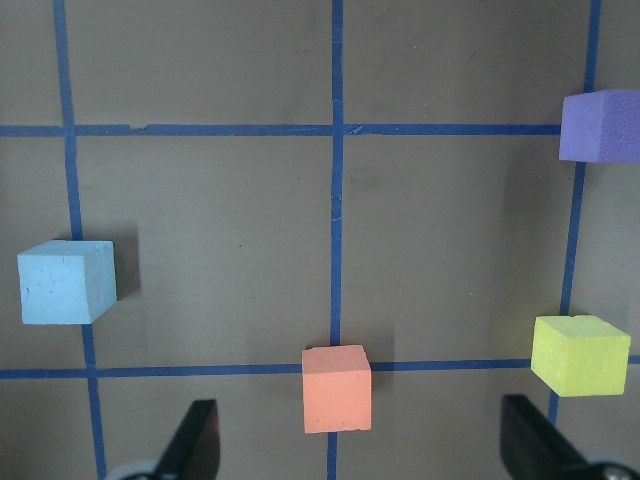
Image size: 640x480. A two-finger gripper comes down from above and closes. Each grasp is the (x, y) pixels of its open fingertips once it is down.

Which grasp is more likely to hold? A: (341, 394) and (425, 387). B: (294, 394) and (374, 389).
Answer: B

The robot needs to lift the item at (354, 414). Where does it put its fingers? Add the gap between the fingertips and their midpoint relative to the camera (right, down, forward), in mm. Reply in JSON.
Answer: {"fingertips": [[292, 387], [377, 383]], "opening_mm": 83, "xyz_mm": [12, 141, 451]}

